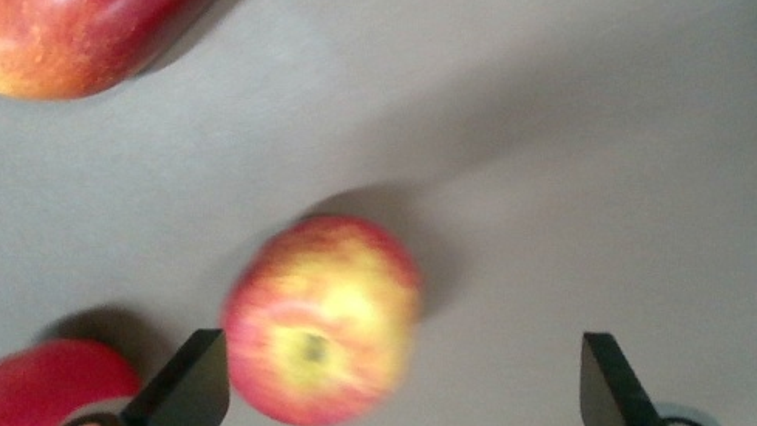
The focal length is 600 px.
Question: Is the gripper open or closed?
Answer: Open

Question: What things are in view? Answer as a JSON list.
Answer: ["red and yellow apple", "red and yellow fruit, partly in view", "red round fruit, partly in view", "black gripper fingers", "grey surface"]

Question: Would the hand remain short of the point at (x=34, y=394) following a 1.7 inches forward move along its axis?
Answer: yes

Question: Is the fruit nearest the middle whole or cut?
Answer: Whole

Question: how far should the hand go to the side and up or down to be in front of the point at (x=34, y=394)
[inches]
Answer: left: 5.7 inches and down: 1.6 inches

